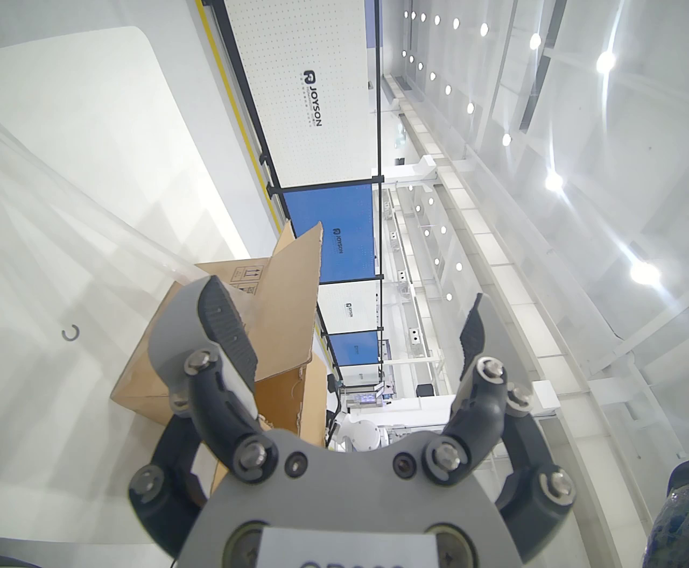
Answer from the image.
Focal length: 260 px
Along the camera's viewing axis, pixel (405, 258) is 699.7 centimeters out.
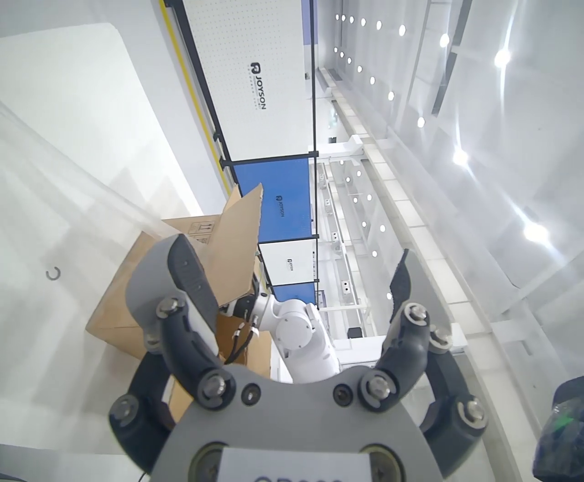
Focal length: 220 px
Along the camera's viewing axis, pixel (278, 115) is 232.2 centimeters out.
